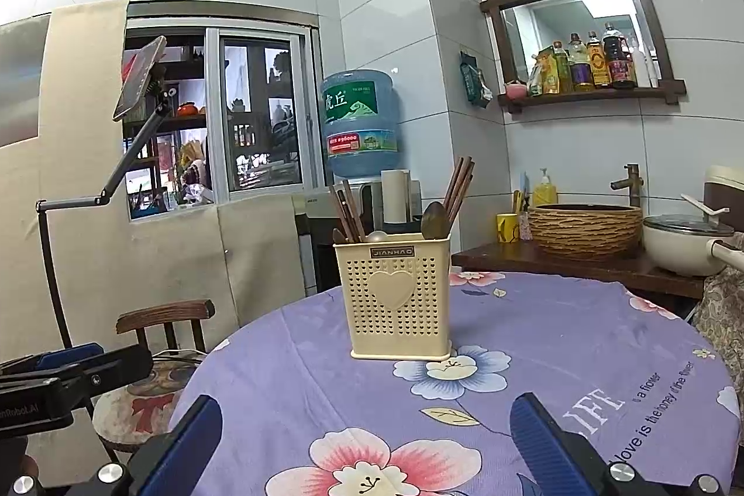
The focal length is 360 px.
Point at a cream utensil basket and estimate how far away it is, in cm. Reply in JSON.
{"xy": [395, 282], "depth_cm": 43.6}
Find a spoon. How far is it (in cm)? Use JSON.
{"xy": [434, 221], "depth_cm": 43.4}
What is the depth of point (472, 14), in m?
1.119
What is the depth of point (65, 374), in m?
0.116
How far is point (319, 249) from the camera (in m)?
1.333
